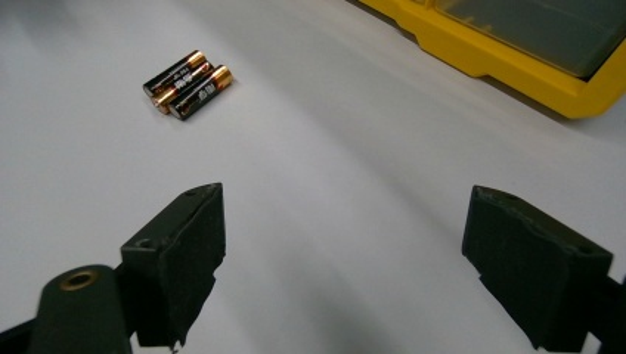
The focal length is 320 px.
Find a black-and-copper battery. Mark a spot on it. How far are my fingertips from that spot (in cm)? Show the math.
Where the fingertips would meet: at (338, 195), depth ≈ 11.2 cm
Black-and-copper battery: at (201, 92), depth ≈ 22.1 cm
Ahead = object depth - fingertip depth = 22.1 - 11.2 = 10.9 cm
Right of the fingertips ≈ -8.6 cm
Down from the fingertips ≈ -6.5 cm
Total distance = sqrt(ahead^2 + right^2 + down^2) = sqrt(10.9^2 + (-8.6)^2 + (-6.5)^2) = 15.3 cm
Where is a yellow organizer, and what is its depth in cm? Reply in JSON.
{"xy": [459, 37], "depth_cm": 22.6}
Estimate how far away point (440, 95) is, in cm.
22.4
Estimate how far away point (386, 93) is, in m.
0.23
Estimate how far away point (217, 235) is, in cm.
9.1
